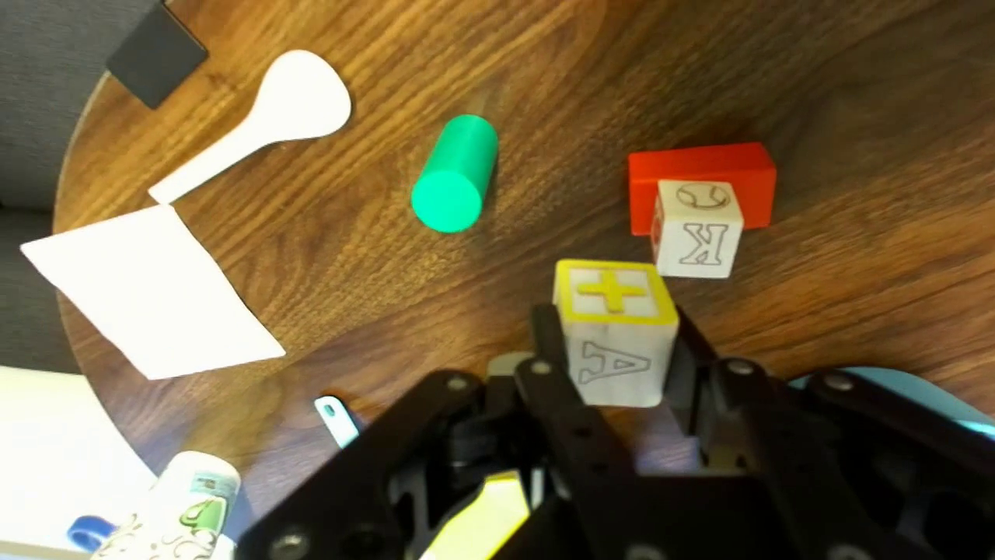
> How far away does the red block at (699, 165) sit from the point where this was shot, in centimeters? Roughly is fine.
That's 25 centimeters.
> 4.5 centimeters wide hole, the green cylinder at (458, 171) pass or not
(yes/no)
yes
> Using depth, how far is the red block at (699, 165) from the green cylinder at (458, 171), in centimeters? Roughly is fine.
Roughly 11 centimeters in a straight line.
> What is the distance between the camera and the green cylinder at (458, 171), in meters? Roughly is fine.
Its depth is about 0.22 meters.
